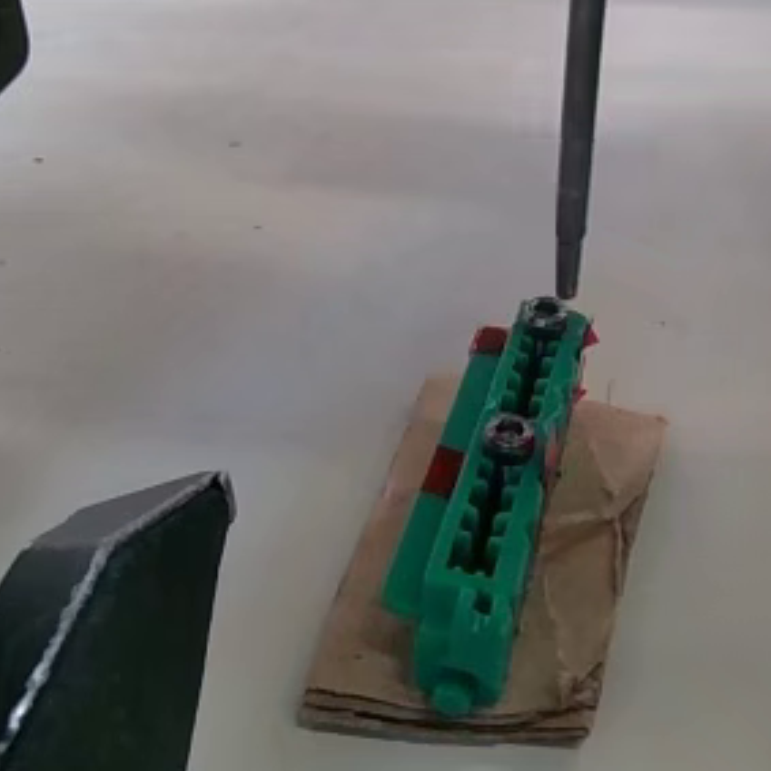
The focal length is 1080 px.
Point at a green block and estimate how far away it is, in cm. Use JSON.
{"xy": [467, 551], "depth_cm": 10.7}
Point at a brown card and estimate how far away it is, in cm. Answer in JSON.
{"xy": [363, 690], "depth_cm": 10.6}
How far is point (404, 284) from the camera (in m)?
0.164
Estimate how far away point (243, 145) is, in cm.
19.5
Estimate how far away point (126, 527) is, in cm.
8.2
